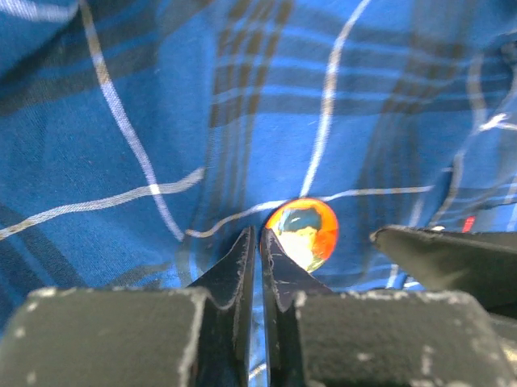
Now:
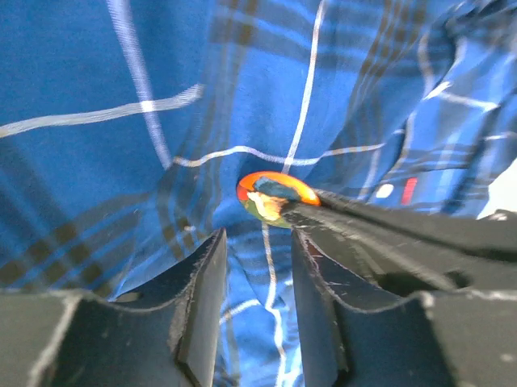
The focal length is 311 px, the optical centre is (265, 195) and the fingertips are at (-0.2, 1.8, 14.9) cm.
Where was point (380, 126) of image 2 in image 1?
[418, 167]
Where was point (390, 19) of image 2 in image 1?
[419, 57]
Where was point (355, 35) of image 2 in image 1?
[375, 78]
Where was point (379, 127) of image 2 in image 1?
[417, 168]
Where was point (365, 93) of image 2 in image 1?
[393, 132]
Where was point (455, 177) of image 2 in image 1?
out of view
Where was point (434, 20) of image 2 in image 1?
[481, 50]
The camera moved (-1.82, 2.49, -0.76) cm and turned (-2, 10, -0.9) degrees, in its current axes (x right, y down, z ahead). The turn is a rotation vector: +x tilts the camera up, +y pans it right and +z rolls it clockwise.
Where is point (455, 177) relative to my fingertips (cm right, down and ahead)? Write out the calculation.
In image 1: out of view, so can't triangulate
Depth ≈ 32.6 cm
Right of the camera = (x − centre x) × depth ÷ focal length = (455 − 265) × 32.6 ÷ 311 = 19.9 cm
Down from the camera = (y − centre y) × depth ÷ focal length = (177 − 195) × 32.6 ÷ 311 = -1.9 cm
From the fingertips = (right, down, depth) − fingertips = (19.9, -1.9, 32.6) − (-0.2, 1.8, 14.9) = (20.1, -3.7, 17.7) cm
Between the fingers? no
